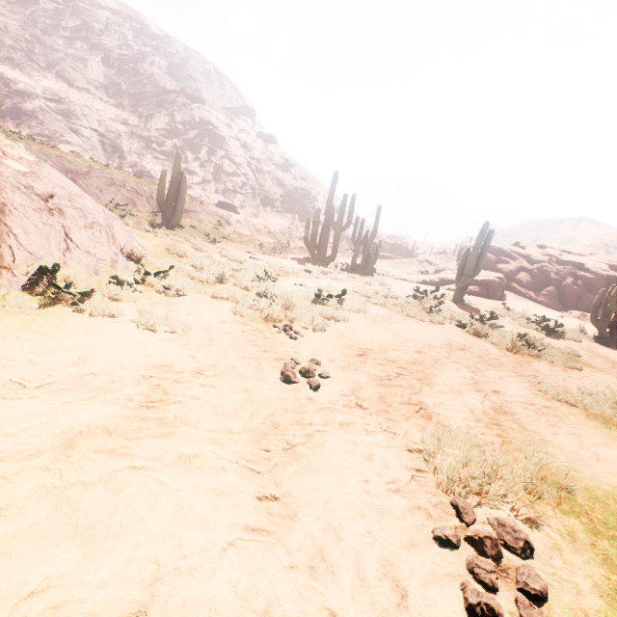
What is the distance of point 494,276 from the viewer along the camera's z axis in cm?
1938

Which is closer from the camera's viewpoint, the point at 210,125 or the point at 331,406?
the point at 331,406

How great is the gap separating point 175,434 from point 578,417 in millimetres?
4919

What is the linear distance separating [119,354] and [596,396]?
6884 millimetres

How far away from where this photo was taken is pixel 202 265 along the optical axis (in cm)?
883

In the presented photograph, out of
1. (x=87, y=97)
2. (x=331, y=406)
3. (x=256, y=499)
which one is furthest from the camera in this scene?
(x=87, y=97)

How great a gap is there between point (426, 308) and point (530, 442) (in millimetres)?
7127

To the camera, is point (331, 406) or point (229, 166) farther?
point (229, 166)

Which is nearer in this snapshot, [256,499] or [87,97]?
[256,499]

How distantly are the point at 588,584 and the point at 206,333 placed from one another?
4.23m

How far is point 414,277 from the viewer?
19.2 metres

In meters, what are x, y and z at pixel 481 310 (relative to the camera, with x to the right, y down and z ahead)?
(7.24, 0.10, 12.91)

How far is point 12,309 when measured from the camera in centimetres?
354

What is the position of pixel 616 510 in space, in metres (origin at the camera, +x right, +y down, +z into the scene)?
(2.41, 1.58, 2.41)

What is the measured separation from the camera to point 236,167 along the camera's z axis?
48.3 m

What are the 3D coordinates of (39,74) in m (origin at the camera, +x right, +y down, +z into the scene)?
(-38.73, -33.60, 44.34)

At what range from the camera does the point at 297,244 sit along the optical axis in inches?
1216

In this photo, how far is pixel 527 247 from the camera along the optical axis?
2552 centimetres

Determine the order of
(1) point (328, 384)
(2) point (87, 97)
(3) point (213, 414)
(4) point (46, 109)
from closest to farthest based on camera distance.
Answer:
(3) point (213, 414), (1) point (328, 384), (4) point (46, 109), (2) point (87, 97)

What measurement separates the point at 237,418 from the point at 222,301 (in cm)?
394

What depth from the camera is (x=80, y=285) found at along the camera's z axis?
5.13m

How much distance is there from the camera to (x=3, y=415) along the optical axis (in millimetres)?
1953

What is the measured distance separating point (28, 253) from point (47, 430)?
13.6 feet
